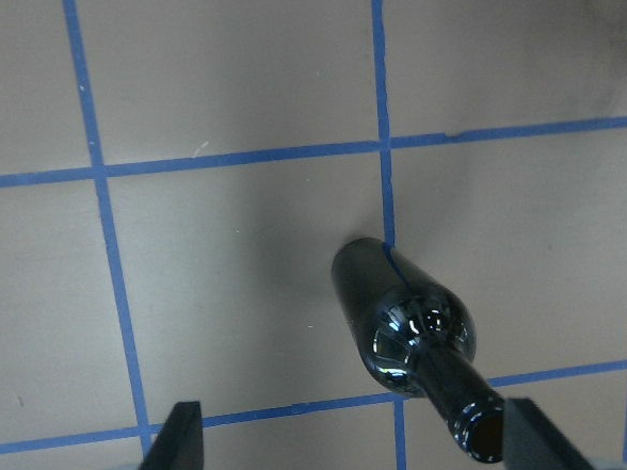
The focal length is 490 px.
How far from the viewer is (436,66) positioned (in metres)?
0.415

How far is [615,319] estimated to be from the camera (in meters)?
0.482

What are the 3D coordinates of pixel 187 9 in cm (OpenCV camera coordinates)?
(-9.9, -17.8, 38.6)

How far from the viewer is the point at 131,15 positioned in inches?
15.07

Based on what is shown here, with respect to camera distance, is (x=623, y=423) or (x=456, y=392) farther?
(x=623, y=423)

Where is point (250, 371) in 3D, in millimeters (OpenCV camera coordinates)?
(-58, 126, 454)

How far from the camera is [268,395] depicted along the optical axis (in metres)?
0.461

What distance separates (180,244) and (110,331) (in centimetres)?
10.1

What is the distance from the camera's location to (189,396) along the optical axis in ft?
1.486

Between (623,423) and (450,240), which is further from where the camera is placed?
(623,423)

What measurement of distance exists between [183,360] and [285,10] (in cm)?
31.3

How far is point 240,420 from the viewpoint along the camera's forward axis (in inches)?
18.23

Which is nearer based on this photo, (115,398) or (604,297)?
(115,398)

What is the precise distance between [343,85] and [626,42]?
9.92 inches

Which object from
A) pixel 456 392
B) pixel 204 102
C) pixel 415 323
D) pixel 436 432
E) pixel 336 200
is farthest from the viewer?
pixel 436 432

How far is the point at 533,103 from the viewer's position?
0.430 meters

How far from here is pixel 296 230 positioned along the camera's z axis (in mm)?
432

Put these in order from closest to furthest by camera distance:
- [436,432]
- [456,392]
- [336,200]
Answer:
[456,392]
[336,200]
[436,432]

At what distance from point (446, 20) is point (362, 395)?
34.3 cm

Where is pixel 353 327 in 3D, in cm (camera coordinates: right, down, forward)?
(2.6, 6.1, 32.6)

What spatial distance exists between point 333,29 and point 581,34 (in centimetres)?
21.6

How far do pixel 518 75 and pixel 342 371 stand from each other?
0.308 m

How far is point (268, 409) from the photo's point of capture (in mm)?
464
